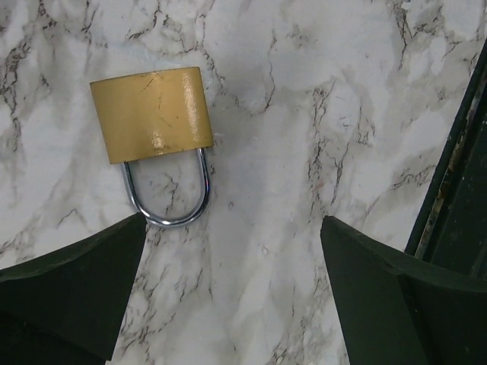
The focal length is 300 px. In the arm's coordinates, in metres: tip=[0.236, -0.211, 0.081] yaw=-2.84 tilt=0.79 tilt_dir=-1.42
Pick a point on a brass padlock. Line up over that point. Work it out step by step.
Brass padlock: pixel (153, 113)
Going straight down, the gripper lands at: (223, 204)
Gap right in the picture ≈ -0.043 m
Gap up in the picture ≈ 0.060 m
Picture right, in the arm's axes = (cos(yaw), sin(yaw)) = (cos(-2.84), sin(-2.84)) = (-0.955, -0.297)
Picture up, in the arm's axes = (-sin(yaw), cos(yaw)) = (0.297, -0.955)
Move = gap right × picture right + gap up × picture up = -0.043 × (-0.955, -0.297) + 0.060 × (0.297, -0.955) = (0.059, -0.045) m
New position = tip + move = (0.236, -0.211) + (0.059, -0.045) = (0.295, -0.256) m
Length of the move = √(0.059² + (-0.045)²) = 0.074 m
Lined up before the move (within 0.02 m)? 0.074 ≥ 0.02, so no
